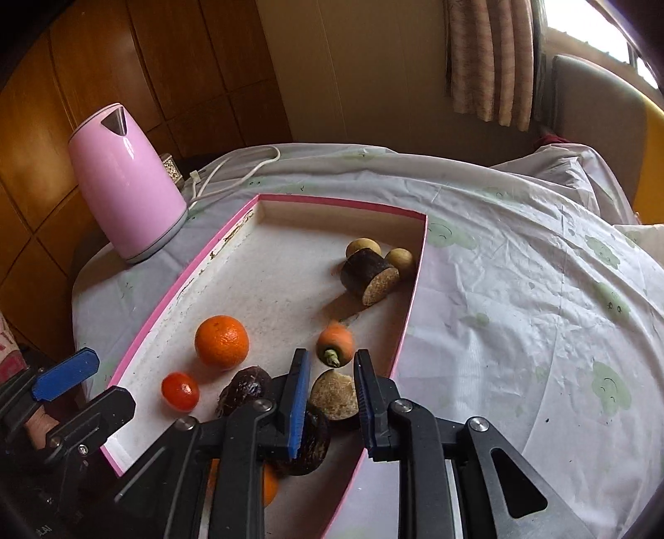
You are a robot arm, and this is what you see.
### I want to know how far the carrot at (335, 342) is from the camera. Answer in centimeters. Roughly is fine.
About 13 cm.

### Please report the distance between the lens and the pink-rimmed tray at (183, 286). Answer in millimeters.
About 206 mm.

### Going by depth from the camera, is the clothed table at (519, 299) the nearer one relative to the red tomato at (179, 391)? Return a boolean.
False

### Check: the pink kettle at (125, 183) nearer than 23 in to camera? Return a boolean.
True

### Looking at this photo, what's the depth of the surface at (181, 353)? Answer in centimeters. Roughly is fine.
About 19 cm.

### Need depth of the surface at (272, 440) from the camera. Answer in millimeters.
About 67 mm.

